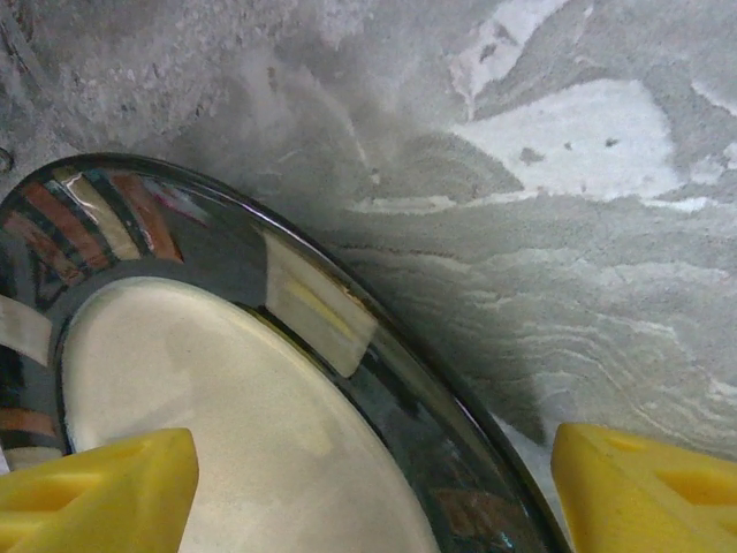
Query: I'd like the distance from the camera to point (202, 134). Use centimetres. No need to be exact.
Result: Depth: 12 cm.
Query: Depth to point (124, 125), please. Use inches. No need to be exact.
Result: Maybe 5 in.
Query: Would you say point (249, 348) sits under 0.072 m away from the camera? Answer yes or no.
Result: No
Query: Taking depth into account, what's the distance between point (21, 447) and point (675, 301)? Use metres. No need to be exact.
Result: Around 0.23 m, point to point.
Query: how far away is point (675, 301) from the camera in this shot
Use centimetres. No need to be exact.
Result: About 8 cm.
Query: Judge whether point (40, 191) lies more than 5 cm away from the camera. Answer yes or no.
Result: Yes
